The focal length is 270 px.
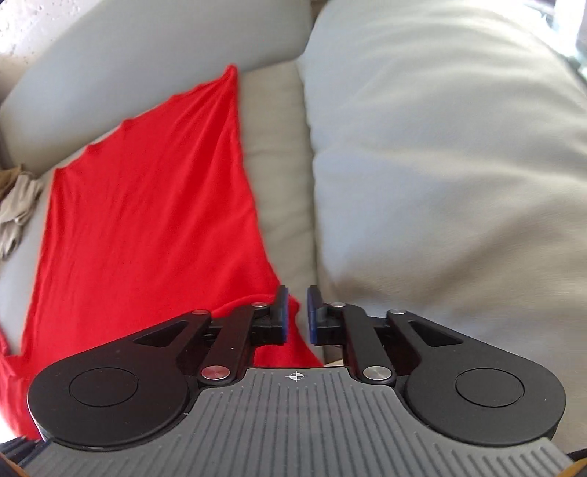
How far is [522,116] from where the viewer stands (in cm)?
12.3

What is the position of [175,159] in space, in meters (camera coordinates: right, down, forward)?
(-0.144, -0.085, 0.282)

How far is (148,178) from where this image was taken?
280 millimetres

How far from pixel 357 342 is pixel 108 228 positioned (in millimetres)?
306

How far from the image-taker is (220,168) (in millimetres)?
254

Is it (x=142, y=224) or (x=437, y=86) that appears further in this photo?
(x=142, y=224)

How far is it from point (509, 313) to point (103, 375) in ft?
0.526

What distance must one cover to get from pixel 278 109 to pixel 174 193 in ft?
0.499

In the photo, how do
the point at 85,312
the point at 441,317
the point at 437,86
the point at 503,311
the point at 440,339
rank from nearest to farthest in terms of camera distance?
1. the point at 440,339
2. the point at 503,311
3. the point at 441,317
4. the point at 437,86
5. the point at 85,312

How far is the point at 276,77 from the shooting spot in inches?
13.01

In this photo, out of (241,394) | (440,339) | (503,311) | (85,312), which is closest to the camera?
(241,394)

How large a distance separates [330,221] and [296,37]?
0.308 m

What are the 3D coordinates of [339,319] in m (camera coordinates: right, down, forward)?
(0.014, 0.032, 0.098)

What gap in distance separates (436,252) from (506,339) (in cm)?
6.2

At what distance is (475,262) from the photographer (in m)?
0.119

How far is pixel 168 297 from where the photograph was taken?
0.654 ft

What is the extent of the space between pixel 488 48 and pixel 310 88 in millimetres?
204

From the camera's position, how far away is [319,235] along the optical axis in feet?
0.685

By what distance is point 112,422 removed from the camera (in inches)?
1.37

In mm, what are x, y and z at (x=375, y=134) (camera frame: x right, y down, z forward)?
(53, -71, 183)

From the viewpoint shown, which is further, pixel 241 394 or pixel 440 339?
pixel 440 339

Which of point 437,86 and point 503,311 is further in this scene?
point 437,86

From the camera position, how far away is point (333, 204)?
200mm
